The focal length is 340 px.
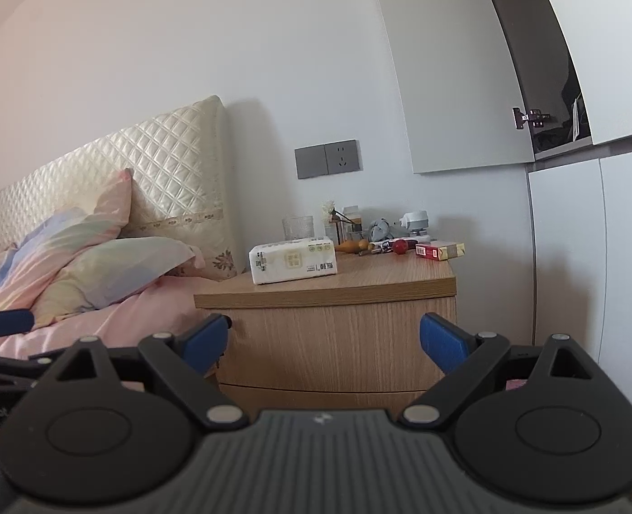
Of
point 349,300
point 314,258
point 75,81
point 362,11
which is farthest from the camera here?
point 75,81

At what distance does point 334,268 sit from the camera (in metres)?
0.537

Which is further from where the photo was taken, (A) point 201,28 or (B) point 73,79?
(B) point 73,79

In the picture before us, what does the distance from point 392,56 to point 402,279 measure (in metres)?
0.684

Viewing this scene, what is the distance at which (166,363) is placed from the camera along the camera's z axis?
0.076m

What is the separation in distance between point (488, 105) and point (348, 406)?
80.5 centimetres

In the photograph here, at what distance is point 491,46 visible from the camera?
0.714 m

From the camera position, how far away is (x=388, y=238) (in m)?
0.802

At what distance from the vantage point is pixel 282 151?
0.921 metres

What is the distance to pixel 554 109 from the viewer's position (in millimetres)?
702

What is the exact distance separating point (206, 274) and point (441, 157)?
694 mm

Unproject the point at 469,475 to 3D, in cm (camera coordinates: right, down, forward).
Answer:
(2.4, 3.5, 4.1)

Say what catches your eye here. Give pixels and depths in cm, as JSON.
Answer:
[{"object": "wooden nightstand", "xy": [332, 346], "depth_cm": 47.9}]

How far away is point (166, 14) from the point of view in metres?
0.920

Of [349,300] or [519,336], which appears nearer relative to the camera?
[349,300]

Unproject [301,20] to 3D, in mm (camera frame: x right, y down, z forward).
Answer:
(-50, -715, 841)

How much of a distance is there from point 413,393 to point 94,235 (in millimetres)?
760

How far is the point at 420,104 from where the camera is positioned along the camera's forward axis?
80.1cm
